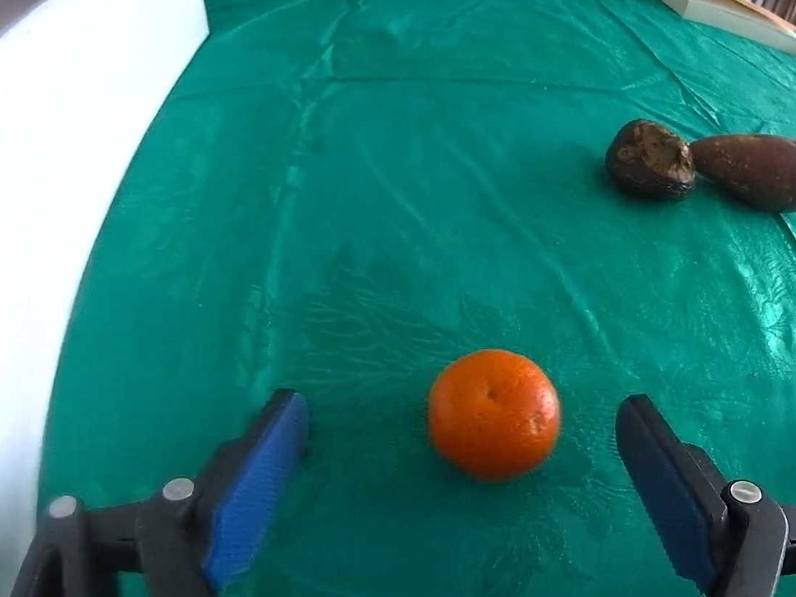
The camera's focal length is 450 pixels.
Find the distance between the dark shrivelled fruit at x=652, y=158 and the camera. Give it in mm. It's about 170 mm away.
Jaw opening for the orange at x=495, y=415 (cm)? 3.2 cm, roughly.
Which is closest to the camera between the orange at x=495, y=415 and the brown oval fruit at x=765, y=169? Should be the orange.
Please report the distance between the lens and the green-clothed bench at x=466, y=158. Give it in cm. It's about 18.9 cm away.
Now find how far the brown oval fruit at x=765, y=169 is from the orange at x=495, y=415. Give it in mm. Close to 176 mm.
